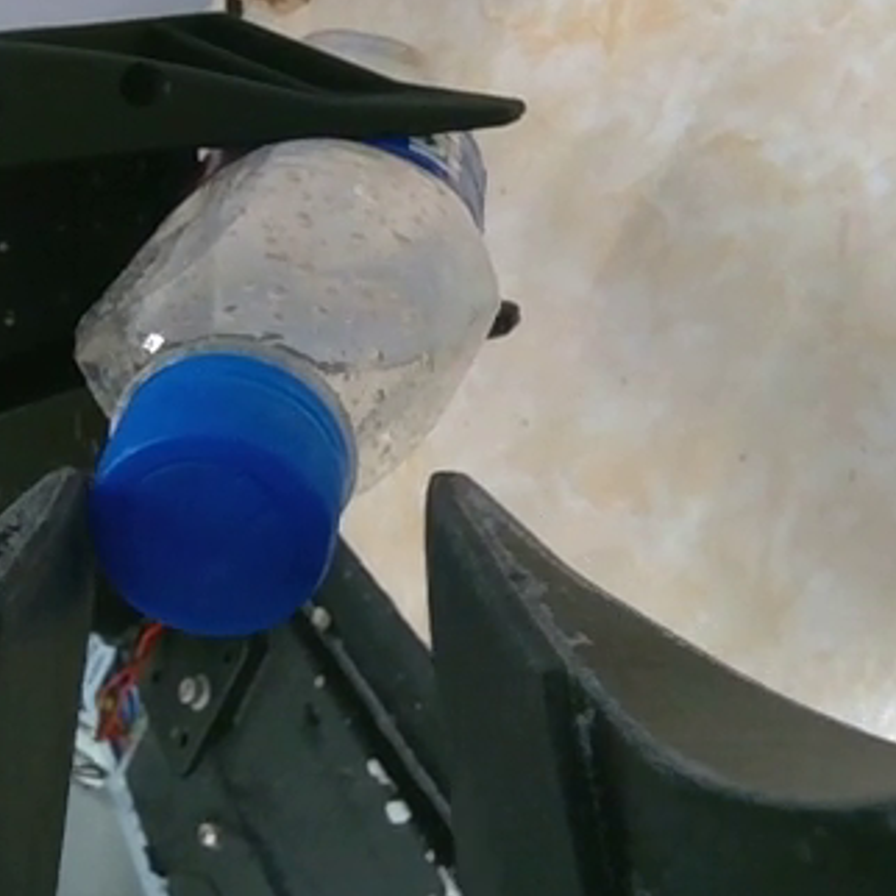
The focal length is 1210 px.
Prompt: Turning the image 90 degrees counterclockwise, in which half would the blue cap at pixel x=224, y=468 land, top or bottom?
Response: Bottom.

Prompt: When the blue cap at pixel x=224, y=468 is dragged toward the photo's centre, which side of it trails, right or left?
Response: Left.

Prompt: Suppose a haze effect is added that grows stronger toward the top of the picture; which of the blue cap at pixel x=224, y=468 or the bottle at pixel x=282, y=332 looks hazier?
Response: The bottle.

